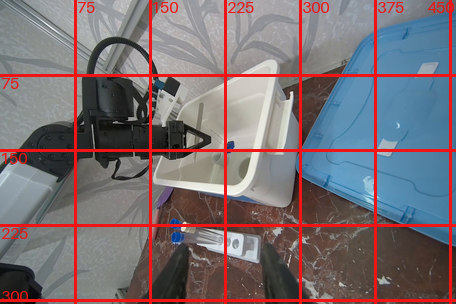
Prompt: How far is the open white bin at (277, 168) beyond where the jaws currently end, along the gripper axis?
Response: 7.5 in

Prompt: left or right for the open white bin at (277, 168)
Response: right

